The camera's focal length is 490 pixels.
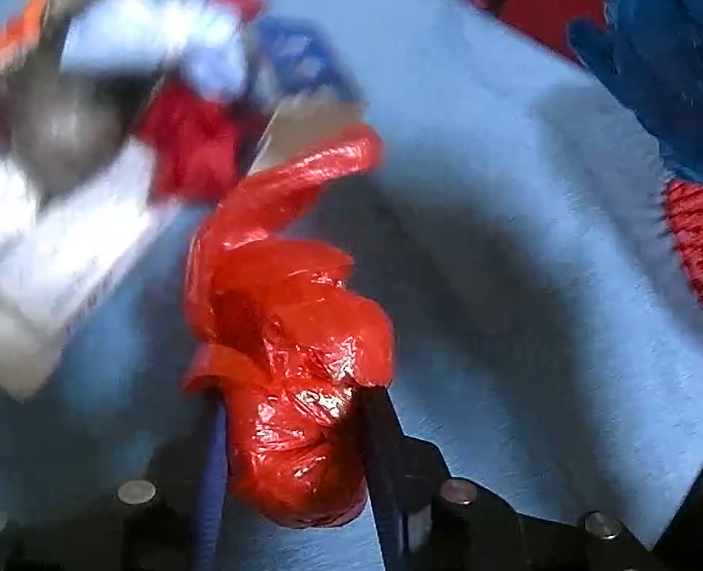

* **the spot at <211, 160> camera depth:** 18.4 centimeters
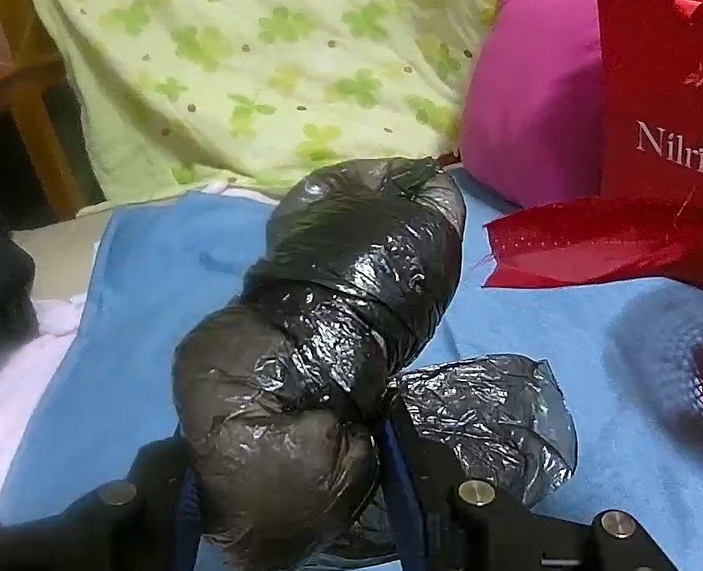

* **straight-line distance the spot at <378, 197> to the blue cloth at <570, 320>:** 43.2 centimeters
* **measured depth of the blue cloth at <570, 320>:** 48.2 centimeters
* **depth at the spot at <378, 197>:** 12.0 centimeters
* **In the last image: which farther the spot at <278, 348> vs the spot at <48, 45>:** the spot at <48, 45>
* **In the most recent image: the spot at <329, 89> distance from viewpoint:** 101.4 centimeters
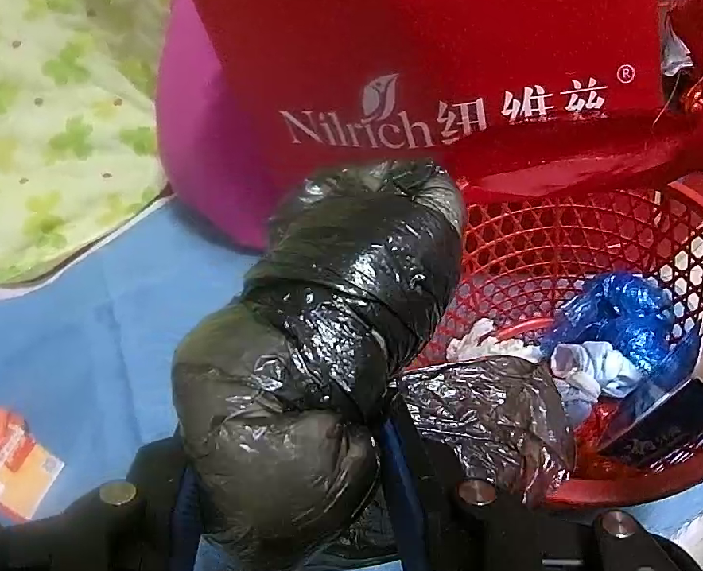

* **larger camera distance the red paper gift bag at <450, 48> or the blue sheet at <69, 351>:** the blue sheet
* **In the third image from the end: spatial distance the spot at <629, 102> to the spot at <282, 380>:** 10.4 centimeters
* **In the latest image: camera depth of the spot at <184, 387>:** 9.4 centimeters
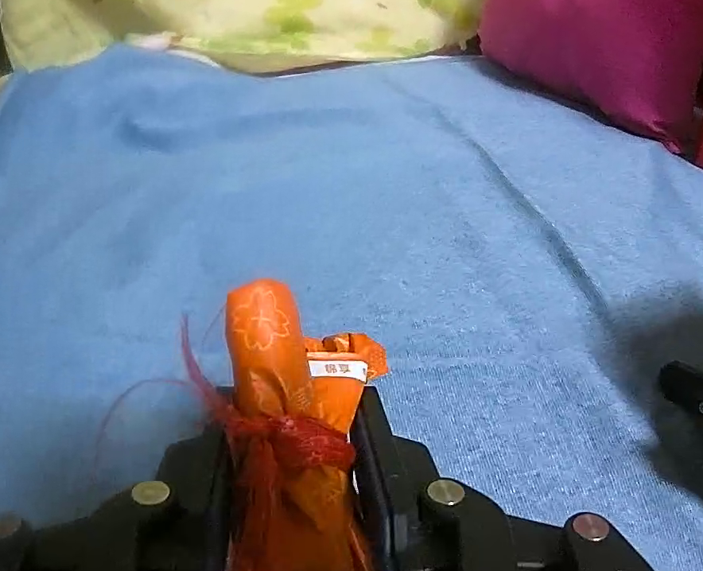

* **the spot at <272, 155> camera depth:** 39.7 centimeters
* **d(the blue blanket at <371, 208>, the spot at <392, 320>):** 10.2 centimeters
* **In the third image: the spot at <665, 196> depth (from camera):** 29.9 centimeters
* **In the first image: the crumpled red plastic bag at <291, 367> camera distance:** 11.3 centimeters
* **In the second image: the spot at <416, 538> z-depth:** 7.6 centimeters
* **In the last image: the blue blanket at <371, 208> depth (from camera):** 32.1 centimeters
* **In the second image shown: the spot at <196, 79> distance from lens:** 96.2 centimeters
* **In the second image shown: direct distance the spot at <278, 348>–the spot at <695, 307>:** 53.4 centimeters
